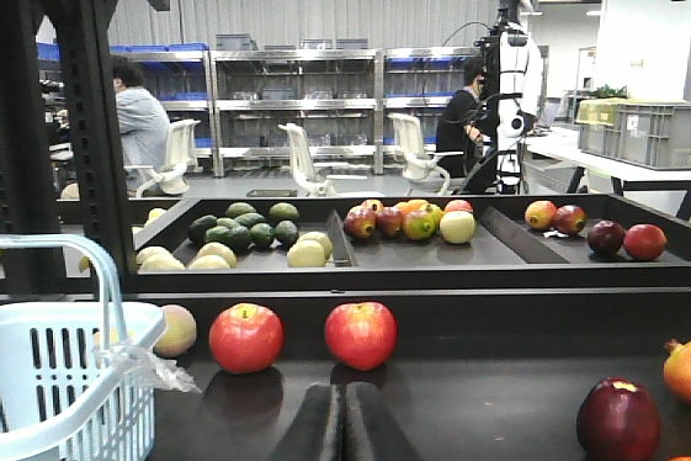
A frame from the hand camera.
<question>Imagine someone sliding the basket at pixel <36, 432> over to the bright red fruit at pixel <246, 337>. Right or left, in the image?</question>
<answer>right</answer>
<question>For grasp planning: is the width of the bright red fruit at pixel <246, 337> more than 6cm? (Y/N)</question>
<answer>Y</answer>
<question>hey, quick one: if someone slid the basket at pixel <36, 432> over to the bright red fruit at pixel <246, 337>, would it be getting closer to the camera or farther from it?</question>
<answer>farther</answer>
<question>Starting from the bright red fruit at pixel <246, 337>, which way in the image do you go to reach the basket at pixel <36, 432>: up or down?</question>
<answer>down</answer>
